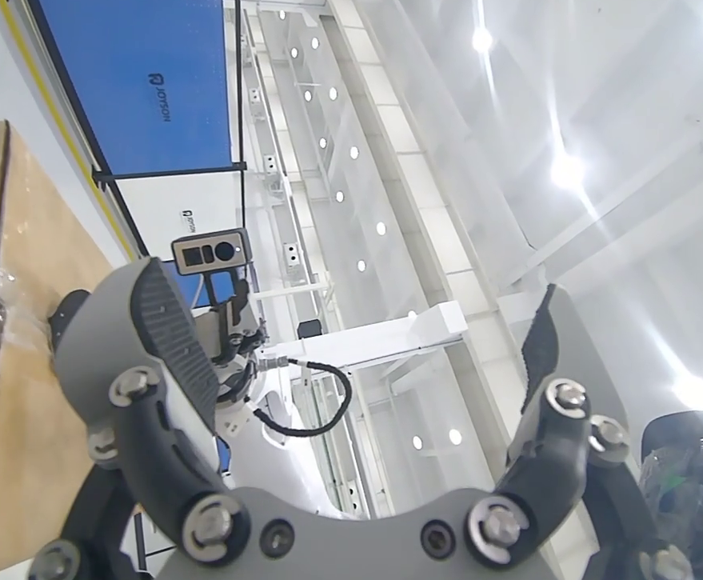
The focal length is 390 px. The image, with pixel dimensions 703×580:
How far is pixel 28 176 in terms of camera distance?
0.230 m

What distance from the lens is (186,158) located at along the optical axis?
3127 mm

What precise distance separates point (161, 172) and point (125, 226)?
2.707 ft

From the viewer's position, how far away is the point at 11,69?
5.839 feet

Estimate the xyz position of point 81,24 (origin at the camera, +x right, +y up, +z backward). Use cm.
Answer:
(-152.1, 148.3, -199.2)

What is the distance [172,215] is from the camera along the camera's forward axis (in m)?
3.712

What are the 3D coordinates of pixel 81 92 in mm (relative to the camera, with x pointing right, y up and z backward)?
(-1747, 1274, -2353)

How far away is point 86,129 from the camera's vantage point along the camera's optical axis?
102.46 inches

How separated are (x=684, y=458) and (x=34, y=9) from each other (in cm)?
305.4

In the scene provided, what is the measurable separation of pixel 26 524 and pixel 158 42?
9.138 feet

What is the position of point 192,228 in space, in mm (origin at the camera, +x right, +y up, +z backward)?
(-1669, 650, -3990)

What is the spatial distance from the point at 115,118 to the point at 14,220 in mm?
3042

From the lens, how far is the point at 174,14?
2.084 meters

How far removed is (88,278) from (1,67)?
2.255 metres

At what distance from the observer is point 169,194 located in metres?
3.422

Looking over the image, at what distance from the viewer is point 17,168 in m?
0.218

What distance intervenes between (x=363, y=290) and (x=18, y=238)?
23.690 feet

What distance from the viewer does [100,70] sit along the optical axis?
2266mm
